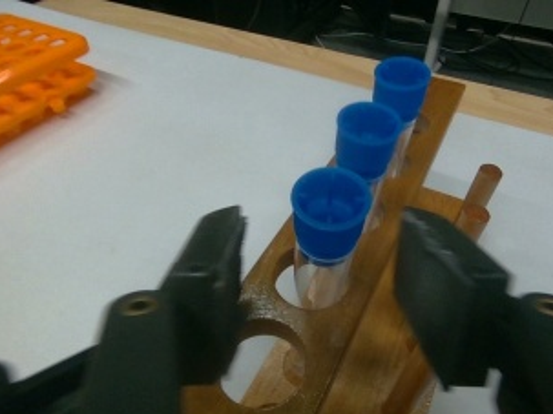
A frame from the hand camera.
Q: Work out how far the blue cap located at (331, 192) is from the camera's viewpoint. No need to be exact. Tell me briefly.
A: 79 millimeters, roughly.
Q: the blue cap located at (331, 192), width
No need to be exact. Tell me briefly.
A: 13 millimeters, roughly.
